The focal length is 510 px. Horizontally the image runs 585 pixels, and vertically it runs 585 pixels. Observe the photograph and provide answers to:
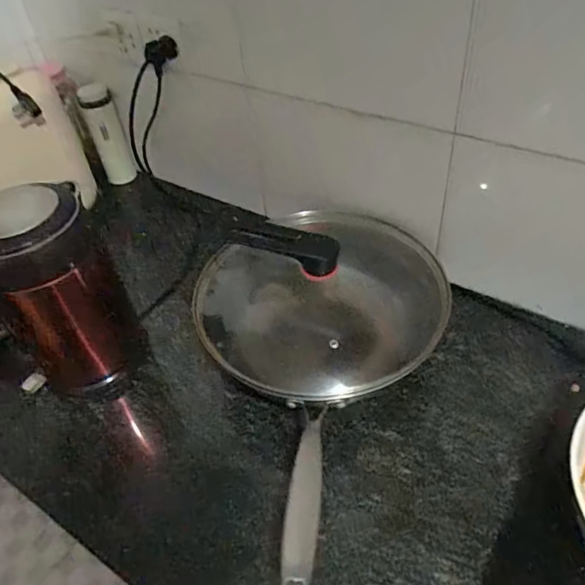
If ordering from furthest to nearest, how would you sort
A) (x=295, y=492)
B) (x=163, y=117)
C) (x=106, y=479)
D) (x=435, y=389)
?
(x=163, y=117)
(x=106, y=479)
(x=435, y=389)
(x=295, y=492)

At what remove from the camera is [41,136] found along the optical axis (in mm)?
826

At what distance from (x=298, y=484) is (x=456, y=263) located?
0.459m

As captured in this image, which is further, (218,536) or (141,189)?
(141,189)

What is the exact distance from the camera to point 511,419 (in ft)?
2.062

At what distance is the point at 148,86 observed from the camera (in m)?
0.976

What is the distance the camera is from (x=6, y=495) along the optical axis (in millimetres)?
1668

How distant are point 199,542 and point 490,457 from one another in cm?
34.9

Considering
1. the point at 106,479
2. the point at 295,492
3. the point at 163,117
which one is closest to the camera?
the point at 295,492

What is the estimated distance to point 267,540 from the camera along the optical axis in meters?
0.556

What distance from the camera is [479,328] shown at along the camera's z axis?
2.423 feet

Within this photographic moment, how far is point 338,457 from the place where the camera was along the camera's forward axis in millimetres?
610

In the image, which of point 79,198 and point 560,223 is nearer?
point 79,198

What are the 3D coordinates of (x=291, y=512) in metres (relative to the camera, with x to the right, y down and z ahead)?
(-0.001, 0.195, 0.458)

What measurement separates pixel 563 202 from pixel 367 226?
27.8 cm

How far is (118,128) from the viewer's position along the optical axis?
1.077 metres

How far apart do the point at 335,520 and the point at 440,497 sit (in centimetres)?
12.2

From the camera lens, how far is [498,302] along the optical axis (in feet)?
2.537

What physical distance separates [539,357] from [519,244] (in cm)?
16.6

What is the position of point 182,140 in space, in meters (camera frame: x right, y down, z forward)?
(-0.250, -0.346, 1.159)

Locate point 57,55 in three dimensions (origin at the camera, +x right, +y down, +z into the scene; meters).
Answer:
(-0.485, -0.489, 1.054)

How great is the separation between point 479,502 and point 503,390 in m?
0.157

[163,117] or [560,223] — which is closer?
[560,223]
